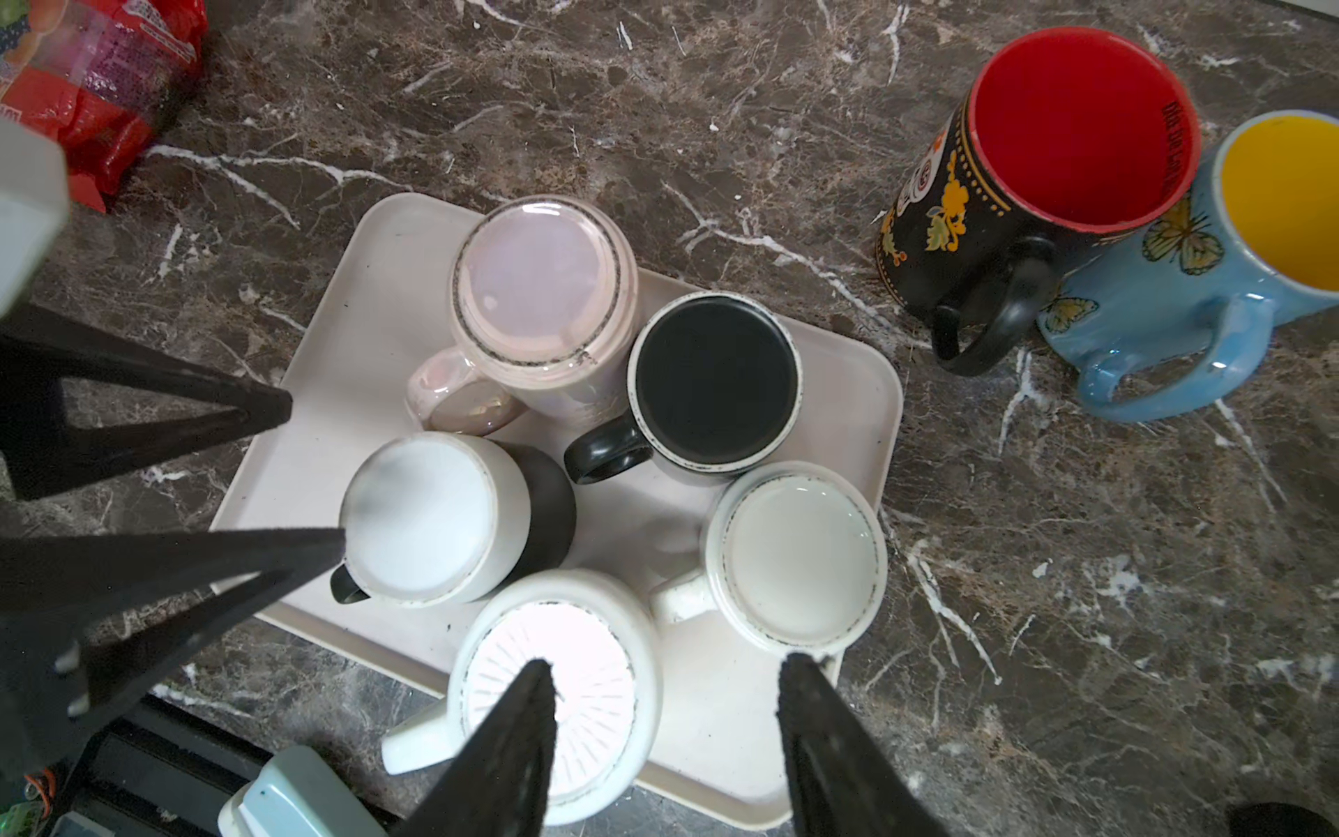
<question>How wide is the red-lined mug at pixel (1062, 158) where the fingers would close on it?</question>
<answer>3.3 inches</answer>
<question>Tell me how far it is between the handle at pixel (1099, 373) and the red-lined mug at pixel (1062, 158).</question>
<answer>4.7 inches</answer>
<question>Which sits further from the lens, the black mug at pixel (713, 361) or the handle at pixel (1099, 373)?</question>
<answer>The handle</answer>
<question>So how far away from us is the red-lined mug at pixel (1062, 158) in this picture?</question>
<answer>10.7 inches</answer>
